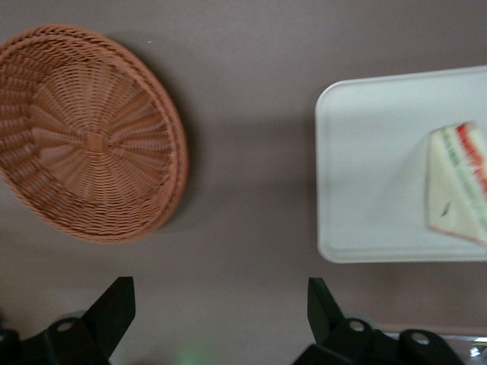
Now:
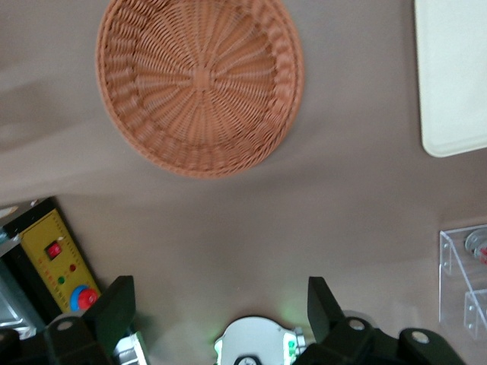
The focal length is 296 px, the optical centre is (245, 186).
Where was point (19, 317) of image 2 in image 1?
out of view
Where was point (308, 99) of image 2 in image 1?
[206, 180]
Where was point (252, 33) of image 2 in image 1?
[147, 109]
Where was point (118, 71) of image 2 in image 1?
[8, 119]
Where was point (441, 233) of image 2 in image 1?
hidden
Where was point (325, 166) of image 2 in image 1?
[221, 247]
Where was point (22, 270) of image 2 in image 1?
out of view
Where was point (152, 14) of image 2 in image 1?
[49, 70]
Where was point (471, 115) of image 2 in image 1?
[371, 227]
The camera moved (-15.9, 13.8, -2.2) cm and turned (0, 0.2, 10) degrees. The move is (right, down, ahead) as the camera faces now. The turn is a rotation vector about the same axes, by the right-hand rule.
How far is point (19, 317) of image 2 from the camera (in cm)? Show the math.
In image 1: out of view, so can't triangulate
Estimated depth ≈ 53.1 cm
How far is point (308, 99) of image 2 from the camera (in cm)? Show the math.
In image 1: (206, 180)
Lens distortion: small
With the camera's turn undone = (206, 180) rotated by (0, -0.2, -10) degrees = (205, 187)
Parallax in x = 205 - 308 = -103 px
Pixels from centre = 205 - 245 = -40 px
Depth = (focal length * move right - pixels from centre * move ahead) / parallax = (296 * (-15.9) - (-40) * (-2.2)) / (-103) = (-4706.4 - 88) / (-103) = -4794.4 / (-103) = 46.5 cm
